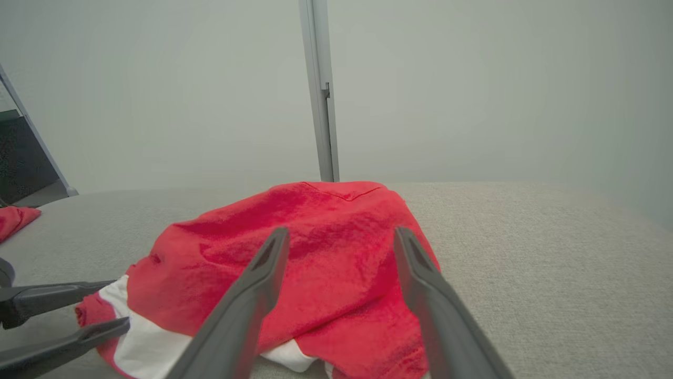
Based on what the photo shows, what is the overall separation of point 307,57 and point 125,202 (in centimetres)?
49.6

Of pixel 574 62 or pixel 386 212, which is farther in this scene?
pixel 574 62

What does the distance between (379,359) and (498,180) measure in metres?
0.686

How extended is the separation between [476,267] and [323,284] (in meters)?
0.148

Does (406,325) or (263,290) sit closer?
(263,290)

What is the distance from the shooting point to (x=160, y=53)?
0.663 meters

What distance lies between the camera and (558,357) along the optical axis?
0.162 meters

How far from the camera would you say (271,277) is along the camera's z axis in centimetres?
8.5

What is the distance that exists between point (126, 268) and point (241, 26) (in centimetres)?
60.5

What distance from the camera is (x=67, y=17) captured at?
2.101 feet

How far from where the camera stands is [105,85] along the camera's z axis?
0.724 meters

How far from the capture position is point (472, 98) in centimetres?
59.5

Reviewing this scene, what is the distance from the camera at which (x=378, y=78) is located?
23.98 inches

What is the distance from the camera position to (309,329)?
0.539 ft

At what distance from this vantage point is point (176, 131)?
30.28 inches

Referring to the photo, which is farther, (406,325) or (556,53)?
(556,53)

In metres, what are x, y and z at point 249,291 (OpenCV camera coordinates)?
(-0.026, 0.024, 0.077)

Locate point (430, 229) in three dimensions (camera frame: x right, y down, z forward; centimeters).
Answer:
(10.5, 2.1, 29.2)

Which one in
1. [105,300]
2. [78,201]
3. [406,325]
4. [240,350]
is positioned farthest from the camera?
[78,201]

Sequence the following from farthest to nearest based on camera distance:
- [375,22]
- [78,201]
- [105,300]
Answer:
[375,22]
[78,201]
[105,300]

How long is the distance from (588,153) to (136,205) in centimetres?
96.4

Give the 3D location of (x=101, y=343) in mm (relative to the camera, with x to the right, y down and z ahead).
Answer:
(-157, 88, 167)

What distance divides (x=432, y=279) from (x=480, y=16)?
663 millimetres
